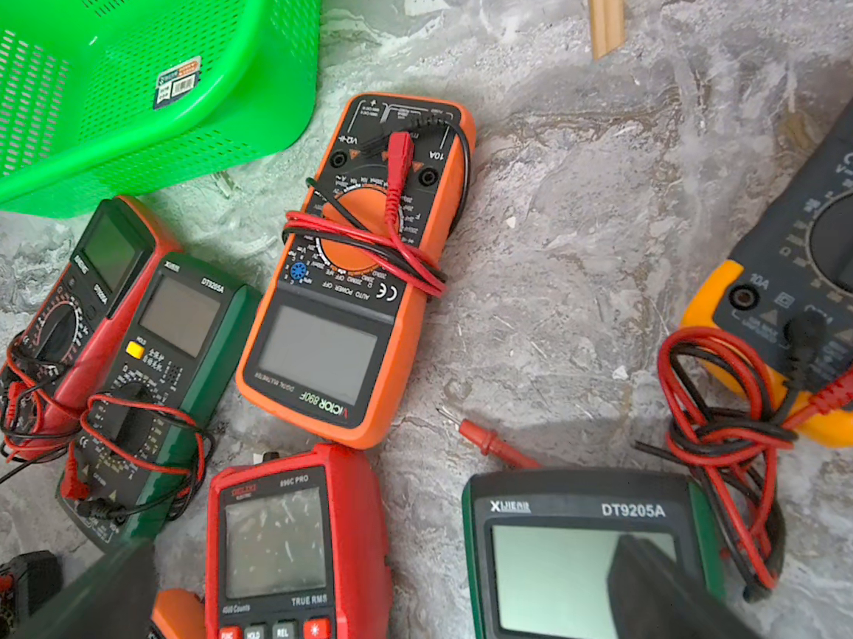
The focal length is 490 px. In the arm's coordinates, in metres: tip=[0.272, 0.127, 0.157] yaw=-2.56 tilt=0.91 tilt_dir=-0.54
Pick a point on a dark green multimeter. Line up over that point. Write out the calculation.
Dark green multimeter: at (544, 520)
Where the gripper would land: (533, 519)
Offset right in the picture ≈ 0.004 m
Offset up in the picture ≈ 0.000 m
Picture right, in the arm's axes = (cos(yaw), sin(yaw)) = (cos(-2.56), sin(-2.56)) = (-0.836, -0.549)
Picture up, in the arm's axes = (-sin(yaw), cos(yaw)) = (0.549, -0.836)
Move = offset right · picture right + offset up · picture up = 0.004 · (-0.836, -0.549) + 0.000 · (0.549, -0.836) = (-0.003, -0.002) m
Target = tip + move = (0.272, 0.127) + (-0.003, -0.002) = (0.269, 0.125) m
Distance to move = √((-0.003)² + (-0.002)²) = 0.004 m
Lined up to begin with (within 0.02 m)? 0.004 < 0.02, so yes
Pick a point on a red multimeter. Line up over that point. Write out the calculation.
Red multimeter: at (63, 351)
Where the gripper would land: (533, 519)
Offset right in the picture ≈ -0.334 m
Offset up in the picture ≈ 0.093 m
Picture right, in the arm's axes = (cos(yaw), sin(yaw)) = (cos(-2.56), sin(-2.56)) = (-0.836, -0.549)
Picture up, in the arm's axes = (-sin(yaw), cos(yaw)) = (0.549, -0.836)
Move = offset right · picture right + offset up · picture up = -0.334 · (-0.836, -0.549) + 0.093 · (0.549, -0.836) = (0.330, 0.106) m
Target = tip + move = (0.272, 0.127) + (0.330, 0.106) = (0.602, 0.233) m
Distance to move = √(0.330² + 0.106²) = 0.347 m
Lined up to begin with (within 0.02 m)? 0.347 ≥ 0.02, so no
